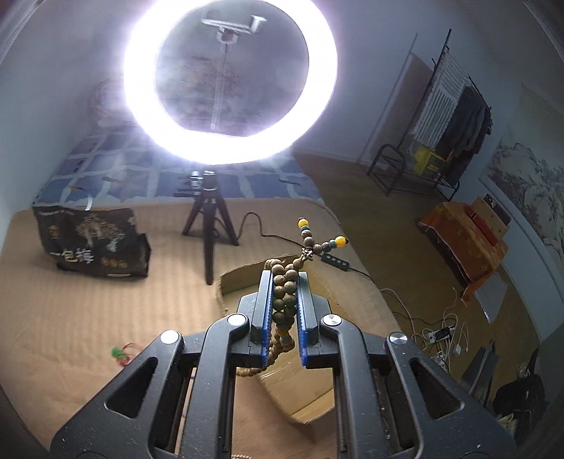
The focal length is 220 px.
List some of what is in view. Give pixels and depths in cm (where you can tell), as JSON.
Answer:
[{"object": "box", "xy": [239, 278], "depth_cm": 35.7}, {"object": "long brown wooden bead necklace", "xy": [283, 300]}, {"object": "tripod", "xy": [211, 226], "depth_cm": 34.1}, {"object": "black bag", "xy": [92, 243]}]

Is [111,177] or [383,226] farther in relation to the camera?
[383,226]

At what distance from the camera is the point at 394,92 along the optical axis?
1.557m

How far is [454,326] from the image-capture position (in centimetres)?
79.7

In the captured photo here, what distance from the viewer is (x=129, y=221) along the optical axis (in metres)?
0.265

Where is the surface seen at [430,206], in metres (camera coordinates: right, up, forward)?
(1.583, 0.183, 1.934)

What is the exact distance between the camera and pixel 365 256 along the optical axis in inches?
42.18

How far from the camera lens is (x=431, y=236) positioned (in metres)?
1.374

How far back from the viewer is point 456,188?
7.186 ft

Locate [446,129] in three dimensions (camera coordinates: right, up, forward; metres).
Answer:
(1.595, 0.910, 1.528)

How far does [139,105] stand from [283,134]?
0.193 m

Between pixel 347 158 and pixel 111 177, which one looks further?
pixel 347 158

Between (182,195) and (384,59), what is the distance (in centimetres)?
188.9

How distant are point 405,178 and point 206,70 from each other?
245.2cm

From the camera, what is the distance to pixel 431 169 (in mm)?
1758

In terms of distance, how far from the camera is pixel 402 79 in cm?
146.0

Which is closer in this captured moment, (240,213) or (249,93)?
(249,93)

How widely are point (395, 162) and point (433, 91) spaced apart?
75.2 cm
